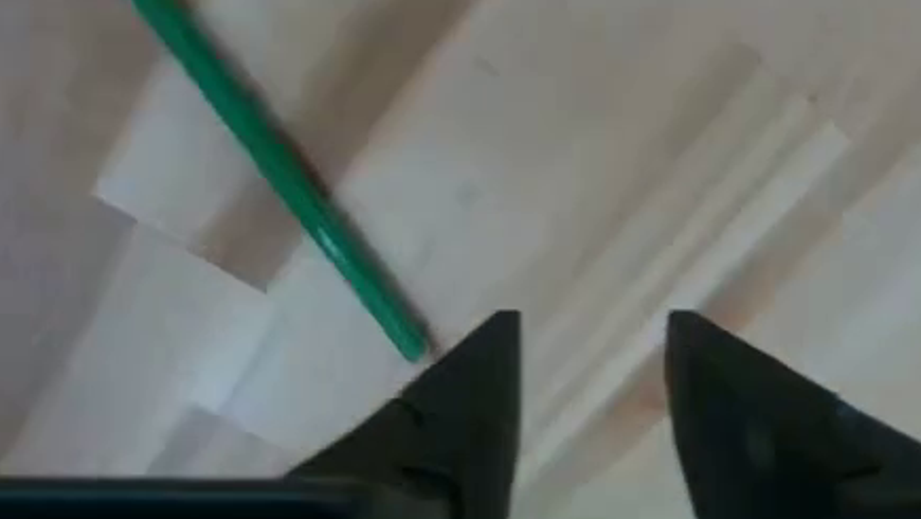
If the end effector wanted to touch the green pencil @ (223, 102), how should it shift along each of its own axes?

0.077 m to the left, 0.031 m up, 0.047 m forward

